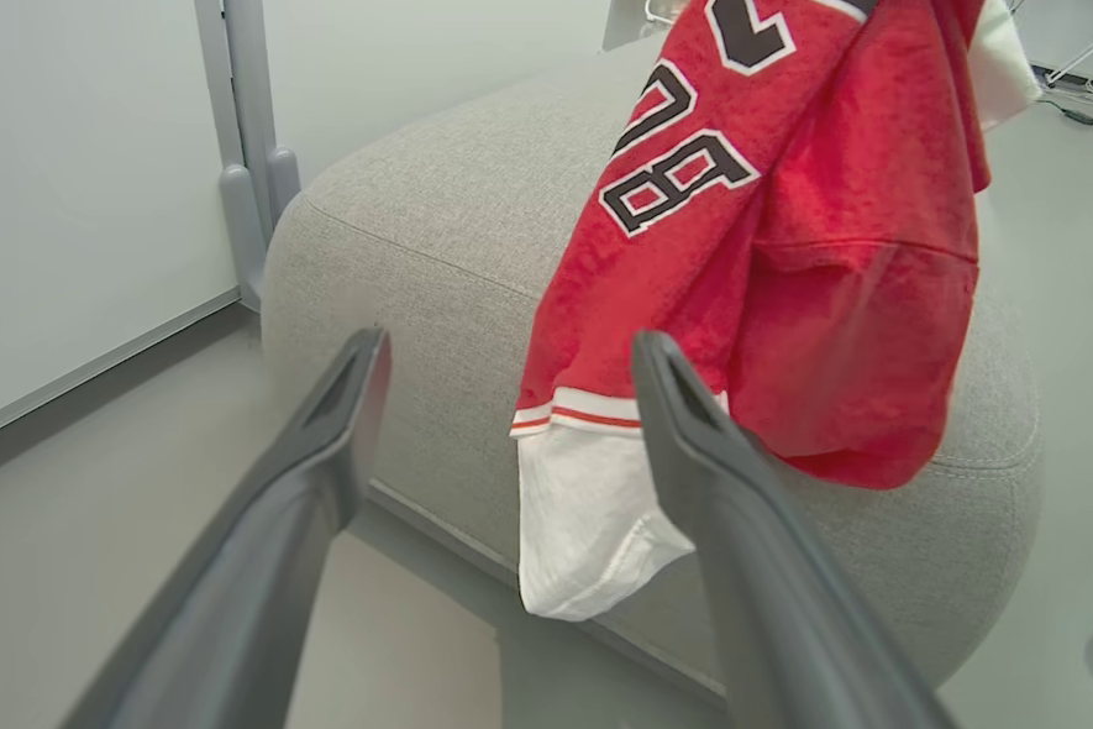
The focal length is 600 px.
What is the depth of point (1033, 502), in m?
0.309
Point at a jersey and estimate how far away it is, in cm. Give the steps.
Pixel: (789, 202)
Endpoints: (583, 208), (969, 318)
Apparent span = √((969 - 583)² + (318 - 208)²) = 401 px
Actual span ≈ 14.4 cm
Depth = focal length × actual span / apparent span = 600 × 14.4 / 401 = 21.5 cm
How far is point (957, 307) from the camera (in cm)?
20.0
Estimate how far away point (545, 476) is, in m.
0.282
